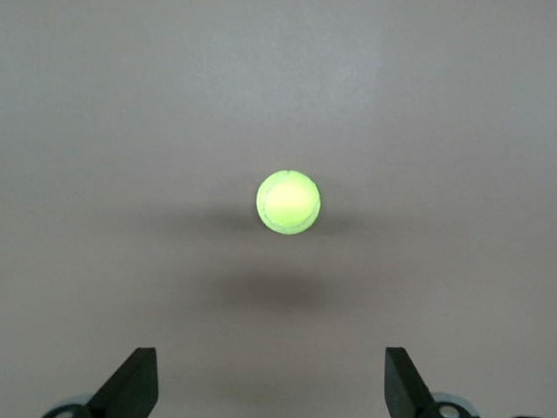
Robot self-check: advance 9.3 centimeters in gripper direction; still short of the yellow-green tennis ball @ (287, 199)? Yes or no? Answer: yes
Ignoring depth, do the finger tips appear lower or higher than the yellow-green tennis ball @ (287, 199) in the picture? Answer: lower
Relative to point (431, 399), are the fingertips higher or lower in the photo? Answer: higher
